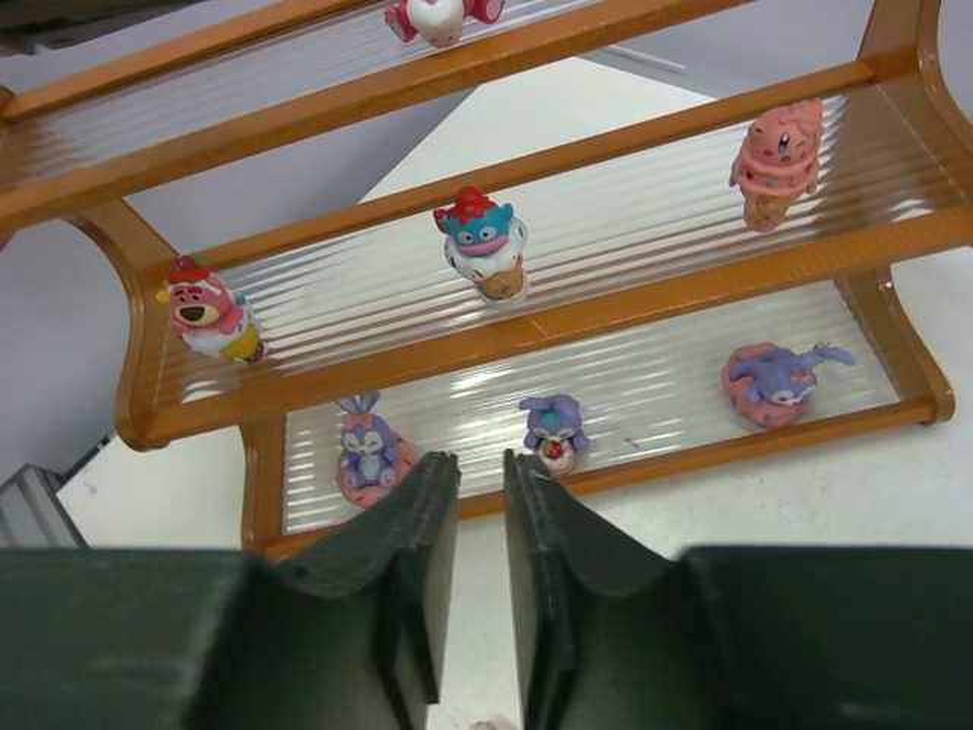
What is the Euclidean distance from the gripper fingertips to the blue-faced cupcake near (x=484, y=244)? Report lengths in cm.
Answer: ~16.0cm.
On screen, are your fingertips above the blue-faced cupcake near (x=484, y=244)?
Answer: No.
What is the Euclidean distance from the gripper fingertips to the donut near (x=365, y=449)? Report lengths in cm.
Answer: ~30.1cm.
